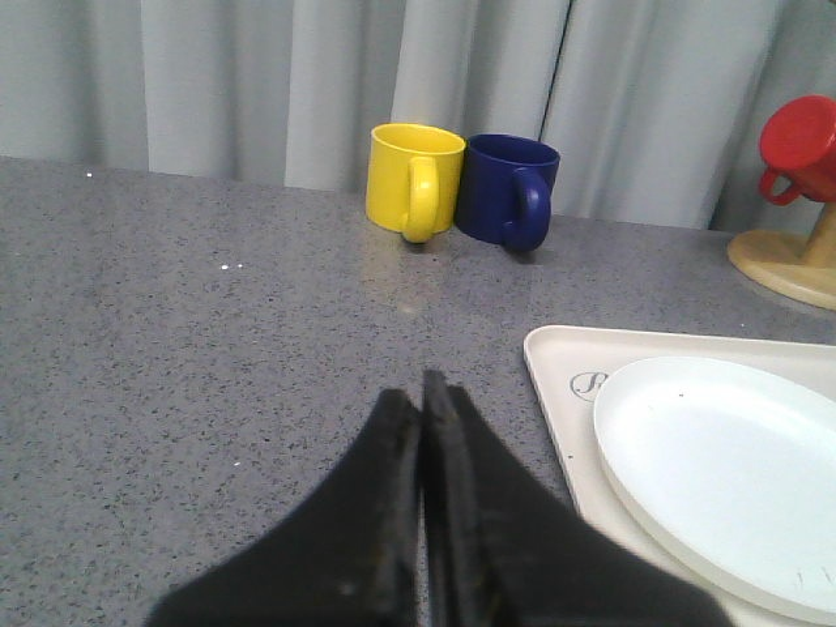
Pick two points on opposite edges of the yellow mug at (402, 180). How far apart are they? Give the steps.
Physical span ≈ 8.4 cm
Edge pixels: (369, 175), (458, 189)
Span in the image = √((458 - 369)² + (189 - 175)²) = 90 px
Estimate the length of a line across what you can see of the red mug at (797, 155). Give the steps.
Physical span ≈ 8.3 cm
Edge pixels: (797, 98), (797, 196)
Span in the image = 196 - 98 = 98 px
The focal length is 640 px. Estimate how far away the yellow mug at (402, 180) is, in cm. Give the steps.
Distance from the camera = focal length · physical span / span in the image = 640 · 8.4 / 90 = 59.7 cm
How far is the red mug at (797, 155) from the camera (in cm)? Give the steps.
Distance from the camera = focal length · physical span / span in the image = 640 · 8.3 / 98 = 54.2 cm
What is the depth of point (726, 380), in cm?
42.8
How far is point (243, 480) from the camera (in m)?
0.319
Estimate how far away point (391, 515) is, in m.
0.076
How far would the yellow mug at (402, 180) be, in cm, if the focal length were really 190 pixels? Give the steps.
Distance from the camera = focal length · physical span / span in the image = 190 · 8.4 / 90 = 17.7 cm
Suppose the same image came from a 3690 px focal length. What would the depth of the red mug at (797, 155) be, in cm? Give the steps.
Distance from the camera = focal length · physical span / span in the image = 3690 · 8.3 / 98 = 312.5 cm
